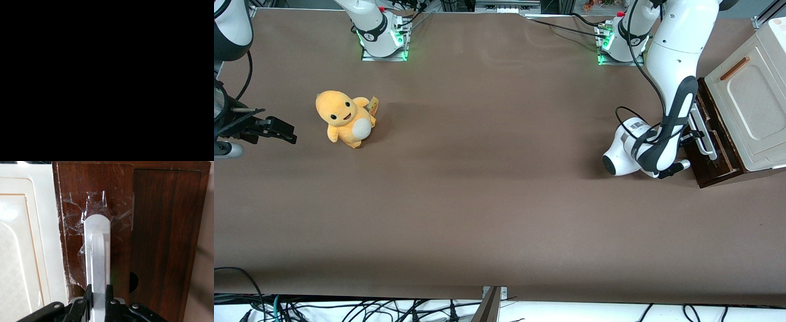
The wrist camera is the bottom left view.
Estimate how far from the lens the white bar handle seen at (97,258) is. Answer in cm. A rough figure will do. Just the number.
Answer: 13
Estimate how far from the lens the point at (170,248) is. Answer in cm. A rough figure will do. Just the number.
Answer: 20
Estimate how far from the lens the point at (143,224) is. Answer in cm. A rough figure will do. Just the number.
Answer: 18
